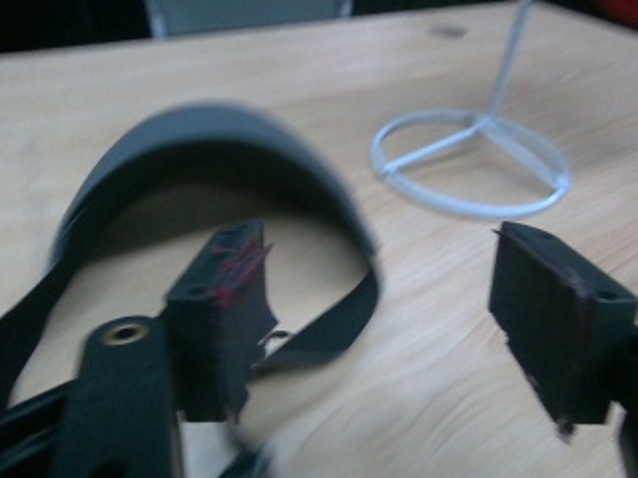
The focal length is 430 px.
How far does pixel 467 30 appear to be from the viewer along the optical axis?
557 mm

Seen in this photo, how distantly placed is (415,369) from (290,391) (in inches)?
2.11

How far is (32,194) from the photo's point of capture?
273 millimetres

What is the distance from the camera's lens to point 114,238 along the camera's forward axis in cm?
24.5

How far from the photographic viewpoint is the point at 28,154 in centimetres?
30.8

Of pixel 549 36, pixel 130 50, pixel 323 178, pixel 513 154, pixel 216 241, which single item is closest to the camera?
pixel 216 241

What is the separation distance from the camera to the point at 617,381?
0.231 feet

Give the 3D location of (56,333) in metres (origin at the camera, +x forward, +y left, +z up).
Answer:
(0.196, 0.116, -0.042)

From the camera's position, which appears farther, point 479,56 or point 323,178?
point 479,56

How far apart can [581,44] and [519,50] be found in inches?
3.90

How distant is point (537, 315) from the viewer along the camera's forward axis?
0.084 meters

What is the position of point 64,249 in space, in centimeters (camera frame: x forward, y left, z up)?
(20.2, 11.5, -0.5)

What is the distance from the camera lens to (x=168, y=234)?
0.248m

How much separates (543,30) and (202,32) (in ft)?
4.666

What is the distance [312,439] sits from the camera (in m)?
0.160

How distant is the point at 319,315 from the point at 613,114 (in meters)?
0.350

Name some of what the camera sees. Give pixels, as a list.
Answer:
- black cloth strap (208, 150)

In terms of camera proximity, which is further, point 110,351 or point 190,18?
point 190,18
